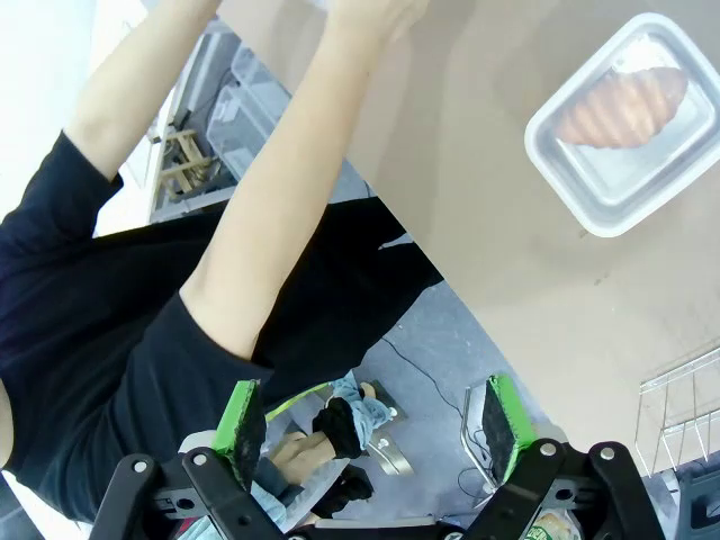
<question>Any idea how far pixel 387,124 is from pixel 531,286 in centimeters? Just the number.</question>
<answer>27</answer>
<question>Any idea how far the croissant at 624,100 is from pixel 354,514 in centimeters? Just the number.</question>
<answer>370</answer>
<question>Any idea how far pixel 21,160 is from pixel 416,117 in centimeters? Just the number.</question>
<answer>186</answer>
